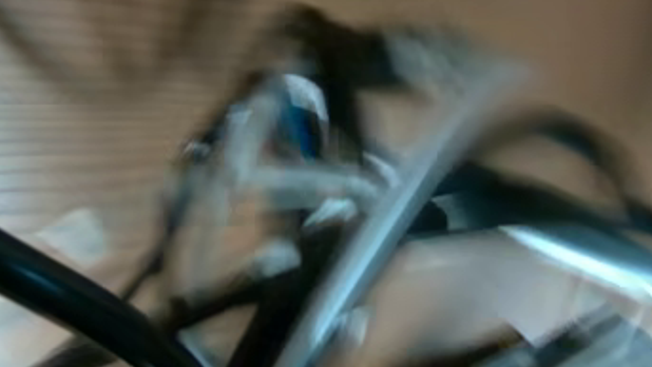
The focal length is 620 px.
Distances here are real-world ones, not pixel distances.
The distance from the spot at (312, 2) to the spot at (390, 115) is 77 millimetres.
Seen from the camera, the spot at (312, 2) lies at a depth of 219 millimetres.
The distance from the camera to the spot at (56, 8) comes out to 159 millimetres.
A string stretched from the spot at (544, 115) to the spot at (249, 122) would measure 225 millimetres.
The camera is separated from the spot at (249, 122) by 231 millimetres.
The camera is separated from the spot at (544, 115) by 392 millimetres.
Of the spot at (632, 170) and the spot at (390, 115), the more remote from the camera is the spot at (632, 170).
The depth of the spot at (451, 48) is 288 millimetres.
